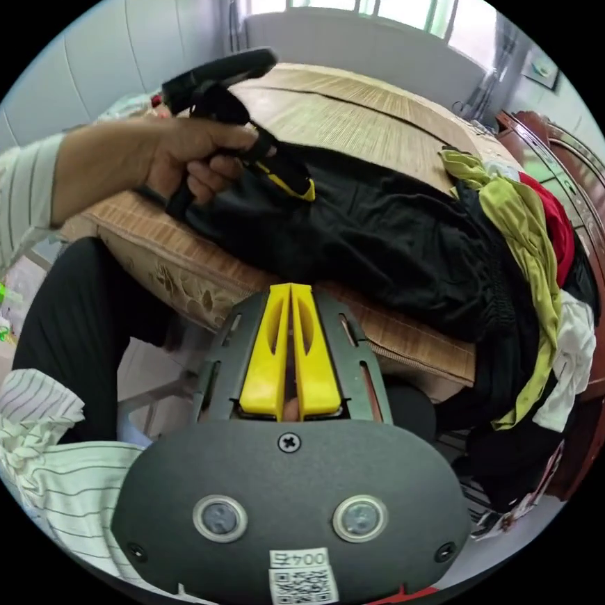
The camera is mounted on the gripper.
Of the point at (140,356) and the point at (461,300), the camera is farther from the point at (140,356).
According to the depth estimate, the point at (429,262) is 9.4 in from the camera.
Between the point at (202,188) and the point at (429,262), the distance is 11.5 in.
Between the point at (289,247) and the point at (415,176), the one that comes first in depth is the point at (289,247).
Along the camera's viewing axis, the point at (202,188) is 5.7 in out.
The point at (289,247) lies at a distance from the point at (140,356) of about 39.3 in.
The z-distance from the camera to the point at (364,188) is 11.2 in.
